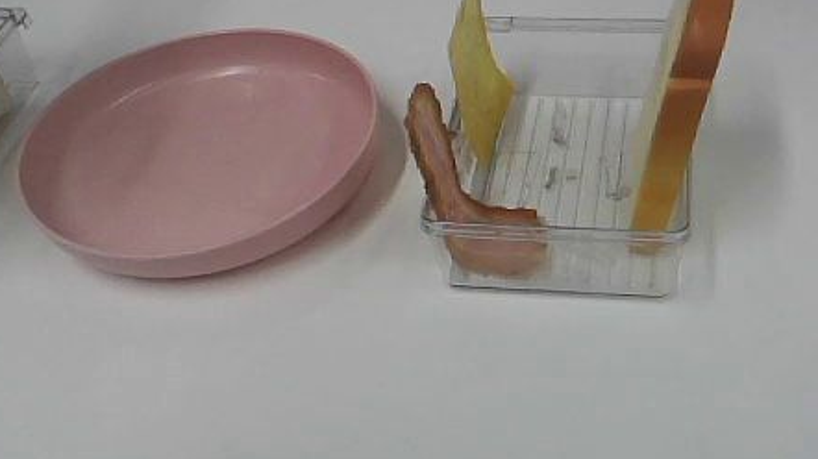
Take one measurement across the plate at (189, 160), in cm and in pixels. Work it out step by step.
Actual size ≈ 20.0 cm
Edge pixels: (32, 211), (376, 96)
Apparent size = √((376 - 32)² + (211 - 96)²) = 363 px
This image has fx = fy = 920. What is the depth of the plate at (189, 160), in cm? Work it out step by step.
Depth = focal length × actual size / apparent size = 920 × 20.0 / 363 = 50.7 cm
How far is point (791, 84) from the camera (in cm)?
58.9
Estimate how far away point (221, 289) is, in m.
0.50
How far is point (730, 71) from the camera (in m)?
0.60
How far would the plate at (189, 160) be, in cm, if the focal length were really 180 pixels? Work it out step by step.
Depth = focal length × actual size / apparent size = 180 × 20.0 / 363 = 9.9 cm
